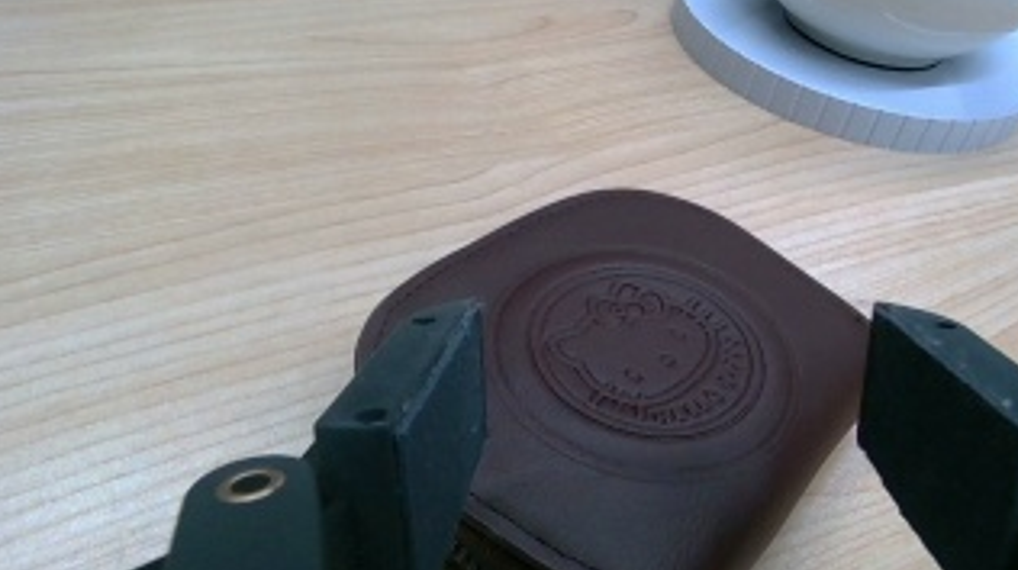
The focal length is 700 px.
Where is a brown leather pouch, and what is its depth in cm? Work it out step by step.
Pixel: (678, 352)
Edges: (423, 273), (775, 534)
Size in pixels = sqrt((775 - 423)^2 + (534 - 273)^2) = 438 px
Physical size ≈ 8.7 cm
Distance from the camera = focal length * physical size / size in pixels = 700 * 8.7 / 438 = 13.9 cm
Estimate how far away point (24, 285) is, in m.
0.166
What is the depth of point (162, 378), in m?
0.155
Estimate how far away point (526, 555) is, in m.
0.109
